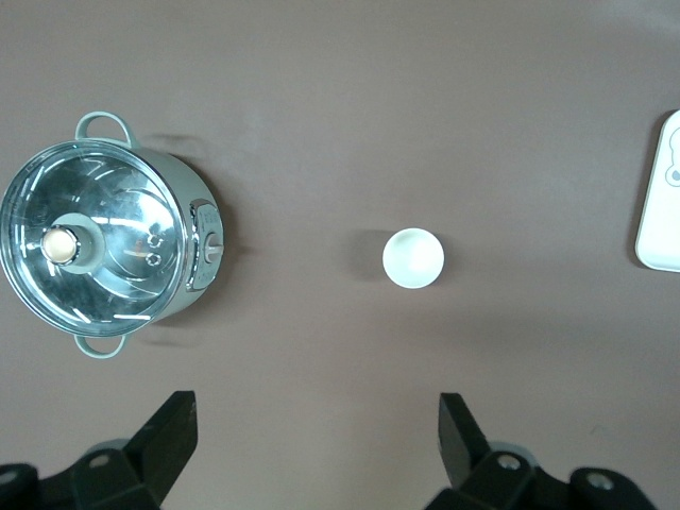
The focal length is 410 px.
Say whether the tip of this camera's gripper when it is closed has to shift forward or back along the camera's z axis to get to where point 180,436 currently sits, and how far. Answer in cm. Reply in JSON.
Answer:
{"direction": "back", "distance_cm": 2.7}

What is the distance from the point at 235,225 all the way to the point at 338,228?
0.156 meters

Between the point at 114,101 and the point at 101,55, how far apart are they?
0.219 feet

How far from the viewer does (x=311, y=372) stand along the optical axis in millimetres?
642

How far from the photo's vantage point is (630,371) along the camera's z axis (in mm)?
605

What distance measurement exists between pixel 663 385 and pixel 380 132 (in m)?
0.558

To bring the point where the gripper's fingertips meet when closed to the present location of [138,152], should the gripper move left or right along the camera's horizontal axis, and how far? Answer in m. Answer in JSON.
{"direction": "left", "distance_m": 0.238}

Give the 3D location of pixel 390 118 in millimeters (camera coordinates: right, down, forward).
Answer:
(67, -200, 583)

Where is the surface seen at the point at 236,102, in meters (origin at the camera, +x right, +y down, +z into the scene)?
(-0.155, -0.228, 0.596)

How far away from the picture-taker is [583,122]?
1.855 ft

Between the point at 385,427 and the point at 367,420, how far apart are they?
0.031 meters

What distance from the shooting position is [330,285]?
24.46 inches

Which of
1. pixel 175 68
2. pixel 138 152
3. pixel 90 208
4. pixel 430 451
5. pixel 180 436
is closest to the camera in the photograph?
pixel 180 436

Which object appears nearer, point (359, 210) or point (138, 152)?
point (138, 152)

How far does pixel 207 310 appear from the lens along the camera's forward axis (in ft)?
2.105

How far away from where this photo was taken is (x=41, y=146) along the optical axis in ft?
2.054

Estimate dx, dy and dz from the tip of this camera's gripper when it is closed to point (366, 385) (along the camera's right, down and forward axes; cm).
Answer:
(4.5, 13.2, 47.4)

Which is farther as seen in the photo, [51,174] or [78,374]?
[78,374]

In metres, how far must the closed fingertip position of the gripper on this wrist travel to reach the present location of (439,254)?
0.389

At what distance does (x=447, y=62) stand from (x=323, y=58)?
174 mm

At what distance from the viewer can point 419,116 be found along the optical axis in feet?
1.903

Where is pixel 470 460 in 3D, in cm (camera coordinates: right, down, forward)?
(3.5, 5.6, 11.4)

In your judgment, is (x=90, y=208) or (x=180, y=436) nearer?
(x=180, y=436)

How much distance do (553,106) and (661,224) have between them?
0.733 feet

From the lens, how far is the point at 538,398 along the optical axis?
24.43 inches

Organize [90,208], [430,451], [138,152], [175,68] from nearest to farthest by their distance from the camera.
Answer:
1. [138,152]
2. [90,208]
3. [175,68]
4. [430,451]

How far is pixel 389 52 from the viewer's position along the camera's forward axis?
1.876 ft
